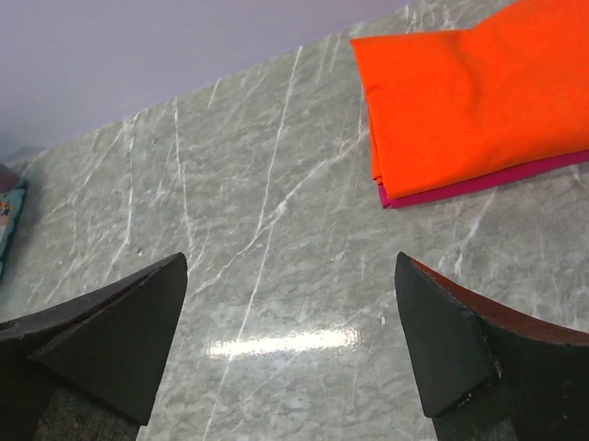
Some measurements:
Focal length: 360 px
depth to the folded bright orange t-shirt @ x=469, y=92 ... 357 millimetres
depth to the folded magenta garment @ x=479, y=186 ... 361 millimetres
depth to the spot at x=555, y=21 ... 343 millimetres
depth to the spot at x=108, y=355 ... 90 millimetres
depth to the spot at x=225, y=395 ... 397 millimetres
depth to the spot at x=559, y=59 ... 327 millimetres
